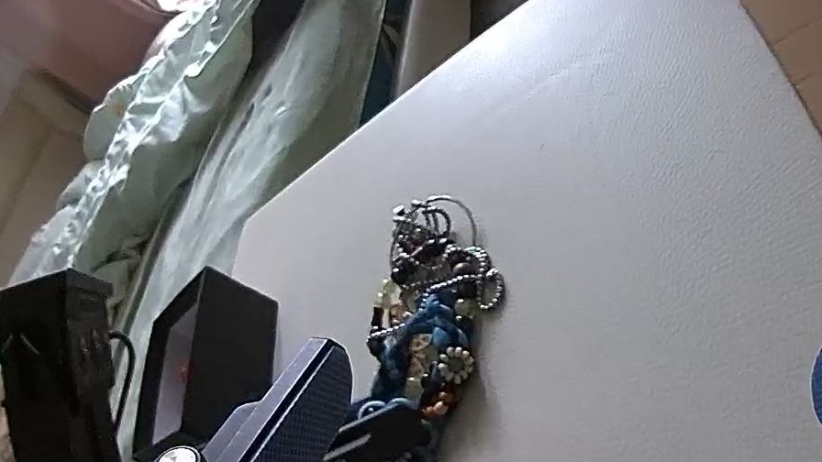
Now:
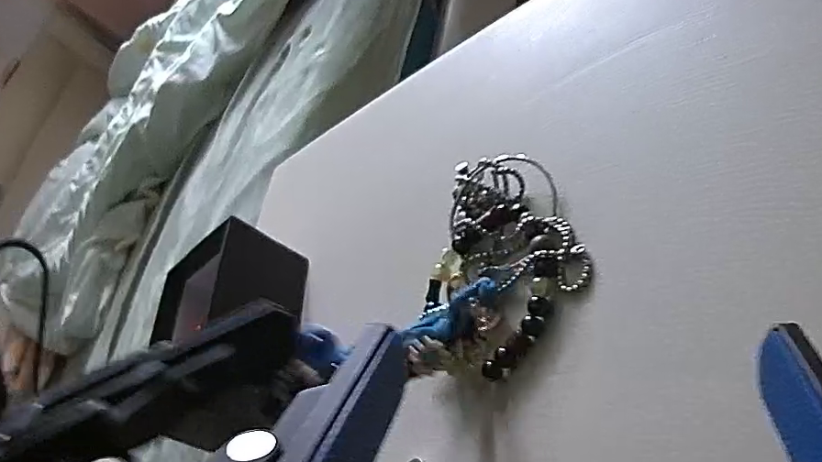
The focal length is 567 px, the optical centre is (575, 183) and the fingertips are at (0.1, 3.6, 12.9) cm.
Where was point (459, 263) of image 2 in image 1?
[398, 292]
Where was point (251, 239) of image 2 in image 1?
[225, 287]
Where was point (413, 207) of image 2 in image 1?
[362, 247]
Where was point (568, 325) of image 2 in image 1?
[487, 339]
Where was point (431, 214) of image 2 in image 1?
[376, 254]
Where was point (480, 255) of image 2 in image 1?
[415, 284]
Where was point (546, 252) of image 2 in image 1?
[466, 276]
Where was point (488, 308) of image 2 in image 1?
[422, 330]
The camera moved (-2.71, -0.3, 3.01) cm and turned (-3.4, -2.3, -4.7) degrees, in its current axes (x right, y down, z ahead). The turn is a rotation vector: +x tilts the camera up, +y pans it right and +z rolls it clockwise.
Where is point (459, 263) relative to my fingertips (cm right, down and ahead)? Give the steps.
Match in image 1: (398, 292)
Lens distortion: too large to triangulate
Estimated depth ≈ 22.0 cm
Right of the camera = (x − centre x) × depth ÷ focal length = (459 − 575) × 22.0 ÷ 567 = -4.5 cm
Down from the camera = (y − centre y) × depth ÷ focal length = (263 − 183) × 22.0 ÷ 567 = 3.1 cm
Offset = (right, down, depth) − fingertips = (-4.5, 3.1, 22.0) − (0.1, 3.6, 12.9) = (-4.6, -0.5, 9.1) cm
Between the fingers? no
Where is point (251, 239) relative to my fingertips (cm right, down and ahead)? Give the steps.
Match in image 1: (225, 287)
Lens distortion: too large to triangulate
Estimated depth ≈ 28.4 cm
Right of the camera ≈ -18.5 cm
Down from the camera ≈ 3.2 cm
Offset = (right, down, depth) − fingertips = (-18.5, 3.2, 28.4) − (0.1, 3.6, 12.9) = (-18.6, -0.4, 15.5) cm
Between the fingers? no
